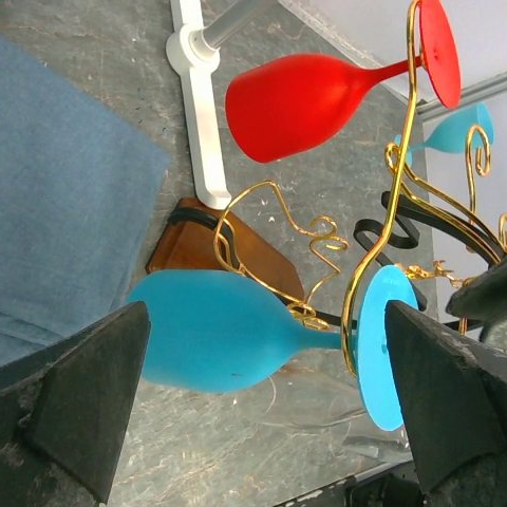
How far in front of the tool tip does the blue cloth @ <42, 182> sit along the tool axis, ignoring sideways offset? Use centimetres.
17.9 centimetres
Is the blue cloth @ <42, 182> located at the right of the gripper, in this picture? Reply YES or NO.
NO
